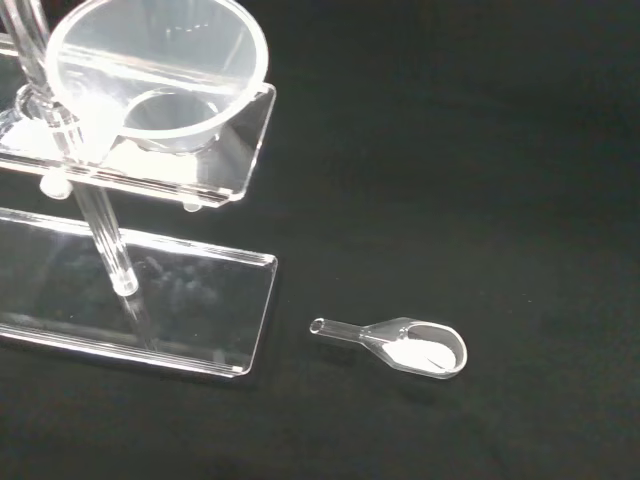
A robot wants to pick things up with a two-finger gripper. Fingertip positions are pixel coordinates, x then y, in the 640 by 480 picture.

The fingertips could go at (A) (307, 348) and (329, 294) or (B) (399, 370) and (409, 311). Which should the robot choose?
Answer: B

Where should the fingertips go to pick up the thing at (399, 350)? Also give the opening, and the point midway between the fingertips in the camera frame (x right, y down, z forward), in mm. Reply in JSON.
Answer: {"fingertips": [[393, 305], [419, 380]], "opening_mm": 58, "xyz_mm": [57, 70, 421]}

